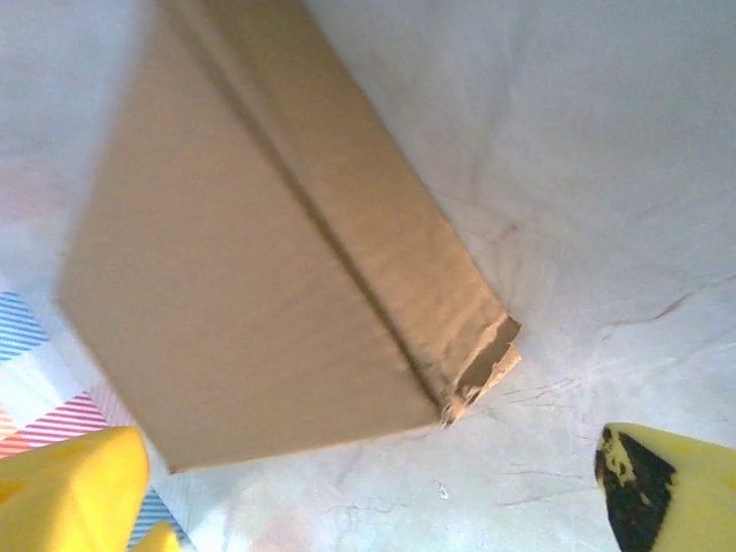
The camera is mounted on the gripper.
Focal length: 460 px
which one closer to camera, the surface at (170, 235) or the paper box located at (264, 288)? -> The paper box located at (264, 288)
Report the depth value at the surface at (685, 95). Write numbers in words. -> Twelve centimetres
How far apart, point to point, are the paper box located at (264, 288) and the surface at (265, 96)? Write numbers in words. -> Seven centimetres
